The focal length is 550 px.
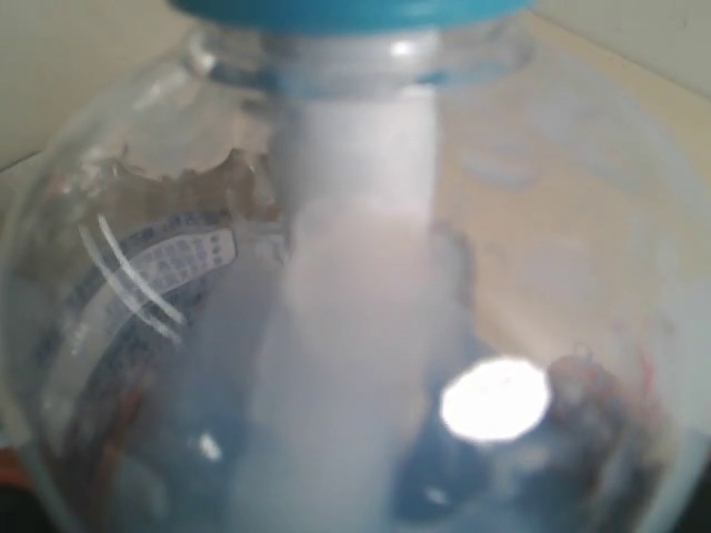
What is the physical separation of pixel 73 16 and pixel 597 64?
452mm

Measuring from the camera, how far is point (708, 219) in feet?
1.137

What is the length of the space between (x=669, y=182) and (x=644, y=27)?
0.146 m

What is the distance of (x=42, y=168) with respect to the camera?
0.328 metres

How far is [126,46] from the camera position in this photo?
448 millimetres

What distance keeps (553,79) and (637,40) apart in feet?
0.244

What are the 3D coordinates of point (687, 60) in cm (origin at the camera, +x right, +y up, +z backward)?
(25.1, 13.9, -41.7)

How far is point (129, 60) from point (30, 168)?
0.142m

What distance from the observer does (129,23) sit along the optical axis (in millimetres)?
475

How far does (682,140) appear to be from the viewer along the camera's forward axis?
39.6 centimetres

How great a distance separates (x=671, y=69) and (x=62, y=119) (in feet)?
1.478

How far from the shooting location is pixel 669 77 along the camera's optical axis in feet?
1.419

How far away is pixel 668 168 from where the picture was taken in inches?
14.74

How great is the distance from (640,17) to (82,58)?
43.7cm

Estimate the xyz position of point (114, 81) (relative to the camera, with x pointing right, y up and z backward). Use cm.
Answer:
(-17.4, 11.9, -40.3)

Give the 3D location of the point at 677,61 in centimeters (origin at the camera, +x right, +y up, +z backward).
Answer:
(24.8, 14.1, -42.3)

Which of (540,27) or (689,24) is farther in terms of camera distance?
(540,27)

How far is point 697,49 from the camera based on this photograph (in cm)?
40.8

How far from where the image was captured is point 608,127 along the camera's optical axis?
1.309ft
